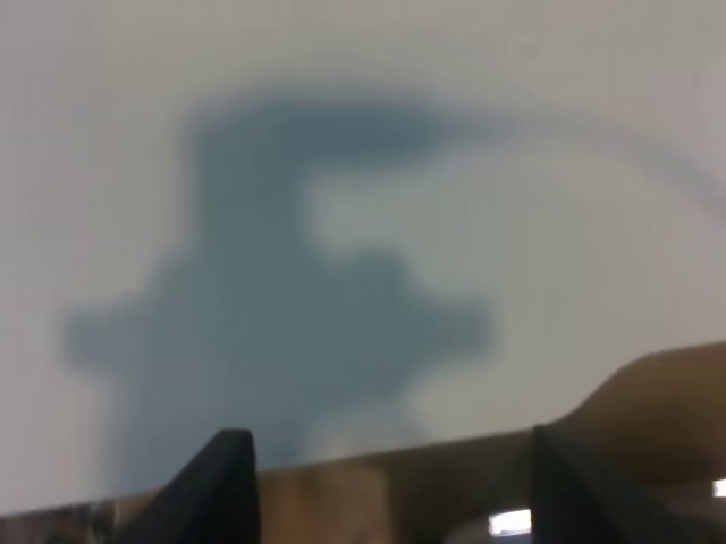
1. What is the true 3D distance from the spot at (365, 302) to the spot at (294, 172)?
6.6 cm
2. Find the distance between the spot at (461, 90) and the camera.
30.9 cm
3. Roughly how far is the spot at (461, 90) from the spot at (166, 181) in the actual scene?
13.8 cm
